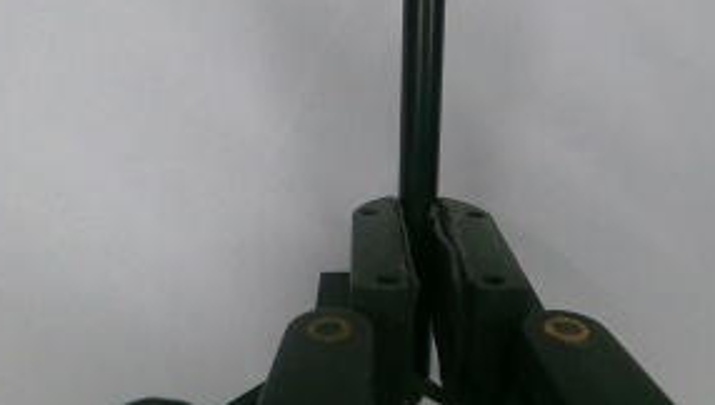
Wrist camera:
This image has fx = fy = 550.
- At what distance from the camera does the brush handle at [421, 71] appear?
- 8.2cm
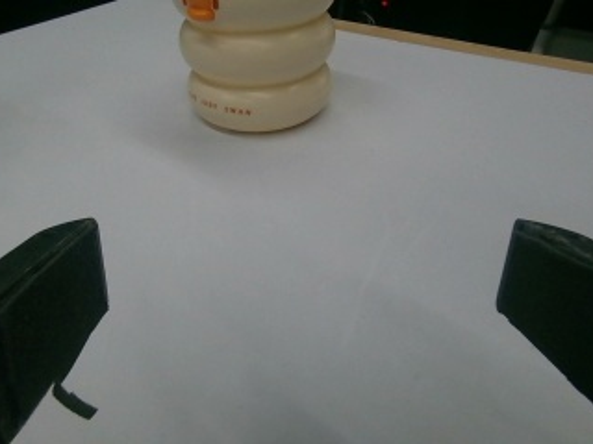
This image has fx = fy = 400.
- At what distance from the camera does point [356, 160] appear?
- 24.9cm
